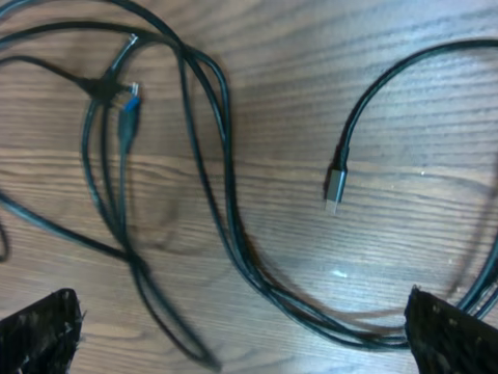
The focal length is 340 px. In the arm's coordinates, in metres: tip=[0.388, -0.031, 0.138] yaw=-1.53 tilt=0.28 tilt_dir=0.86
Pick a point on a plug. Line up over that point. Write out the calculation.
Plug: at (334, 187)
Spot straight below the gripper: (288, 181)
Gap right in the image: about 0.031 m
Gap up in the image: about -0.001 m
Image right, in the arm's axes = (cos(yaw), sin(yaw)) = (cos(-1.53), sin(-1.53)) = (0.041, -0.999)
Image up, in the arm's axes = (-sin(yaw), cos(yaw)) = (0.999, 0.041)
Move = gap right * image right + gap up * image up = 0.031 * (0.041, -0.999) + (-0.001) * (0.999, 0.041) = (0.000, -0.031) m
Target = tip + move = (0.388, -0.031) + (0.000, -0.031) = (0.388, -0.062) m
Length of the move = sqrt(0.000^2 + (-0.031)^2) = 0.031 m
Already lined up (within 0.02 m)? 0.031 >= 0.02, so no
